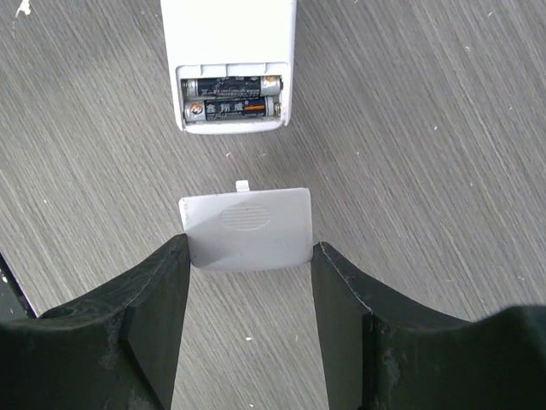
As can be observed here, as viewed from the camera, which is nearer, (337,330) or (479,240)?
(337,330)

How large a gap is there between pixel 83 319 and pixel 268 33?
0.128 meters

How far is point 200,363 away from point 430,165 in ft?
0.678

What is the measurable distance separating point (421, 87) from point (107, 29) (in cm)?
21.0

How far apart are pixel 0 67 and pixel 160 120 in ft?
0.377

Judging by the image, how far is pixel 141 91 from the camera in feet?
0.792

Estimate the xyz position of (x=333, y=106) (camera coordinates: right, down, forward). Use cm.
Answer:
(3.9, -6.5, 24.3)

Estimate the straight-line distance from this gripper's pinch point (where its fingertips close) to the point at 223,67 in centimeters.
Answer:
7.6

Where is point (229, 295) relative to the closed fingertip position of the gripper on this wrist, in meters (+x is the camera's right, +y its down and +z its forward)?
(-0.021, 0.044, 0.103)

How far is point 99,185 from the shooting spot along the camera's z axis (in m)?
0.246

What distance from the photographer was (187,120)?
0.163 metres

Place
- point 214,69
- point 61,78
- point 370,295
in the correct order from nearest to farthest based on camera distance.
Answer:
point 370,295 → point 214,69 → point 61,78

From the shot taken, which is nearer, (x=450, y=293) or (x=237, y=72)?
(x=237, y=72)

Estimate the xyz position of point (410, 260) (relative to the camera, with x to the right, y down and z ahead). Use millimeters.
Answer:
(93, 37, 252)

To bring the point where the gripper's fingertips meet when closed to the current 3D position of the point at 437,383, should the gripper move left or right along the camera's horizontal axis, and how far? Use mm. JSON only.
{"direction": "right", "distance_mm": 33}

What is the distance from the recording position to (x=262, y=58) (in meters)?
0.153

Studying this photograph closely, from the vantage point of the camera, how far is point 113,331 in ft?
0.219

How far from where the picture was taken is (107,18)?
238mm

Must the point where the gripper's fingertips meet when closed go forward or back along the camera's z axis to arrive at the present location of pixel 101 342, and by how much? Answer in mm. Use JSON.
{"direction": "back", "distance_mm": 87}

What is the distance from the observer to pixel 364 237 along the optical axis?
250 millimetres

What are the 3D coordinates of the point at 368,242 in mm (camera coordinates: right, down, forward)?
(64, 25, 250)

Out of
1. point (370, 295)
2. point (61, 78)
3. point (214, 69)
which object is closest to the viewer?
point (370, 295)

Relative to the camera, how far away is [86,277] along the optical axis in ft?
0.822

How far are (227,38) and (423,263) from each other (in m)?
0.191

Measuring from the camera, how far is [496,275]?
253 mm

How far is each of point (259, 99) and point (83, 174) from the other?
0.492 ft
